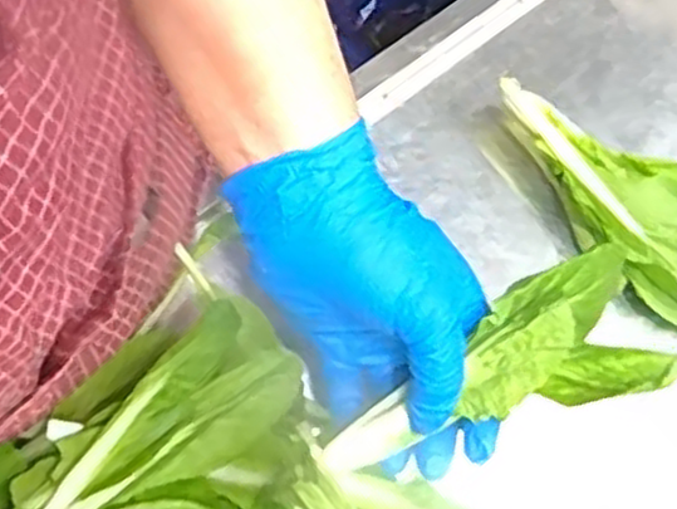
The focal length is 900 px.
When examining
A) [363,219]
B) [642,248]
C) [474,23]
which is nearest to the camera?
[363,219]

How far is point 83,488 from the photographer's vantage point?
44.3 cm

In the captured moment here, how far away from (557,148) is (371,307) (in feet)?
0.712

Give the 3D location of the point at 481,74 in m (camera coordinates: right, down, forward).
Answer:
(0.097, -0.121, 0.590)

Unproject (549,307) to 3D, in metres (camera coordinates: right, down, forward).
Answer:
(0.089, 0.022, 0.377)

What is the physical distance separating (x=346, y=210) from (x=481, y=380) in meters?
0.098

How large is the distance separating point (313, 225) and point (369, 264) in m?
0.027

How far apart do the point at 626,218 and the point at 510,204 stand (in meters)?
0.093

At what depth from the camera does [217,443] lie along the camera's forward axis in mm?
461

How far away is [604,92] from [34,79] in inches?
17.29

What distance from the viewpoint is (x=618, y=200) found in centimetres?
51.5

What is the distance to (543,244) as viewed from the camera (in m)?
0.583

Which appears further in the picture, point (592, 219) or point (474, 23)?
point (474, 23)

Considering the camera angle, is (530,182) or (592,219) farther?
(530,182)

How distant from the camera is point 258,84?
0.348m

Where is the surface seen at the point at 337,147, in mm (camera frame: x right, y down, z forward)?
(0, -42, 350)

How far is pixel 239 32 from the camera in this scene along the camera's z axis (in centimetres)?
34.4

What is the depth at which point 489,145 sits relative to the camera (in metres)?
0.598

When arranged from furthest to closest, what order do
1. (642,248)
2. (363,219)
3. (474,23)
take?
(474,23)
(642,248)
(363,219)

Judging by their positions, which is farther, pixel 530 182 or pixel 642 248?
pixel 530 182

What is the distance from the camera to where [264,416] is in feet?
1.557

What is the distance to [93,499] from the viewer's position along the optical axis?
44.3cm

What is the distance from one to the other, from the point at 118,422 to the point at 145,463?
2.3 cm
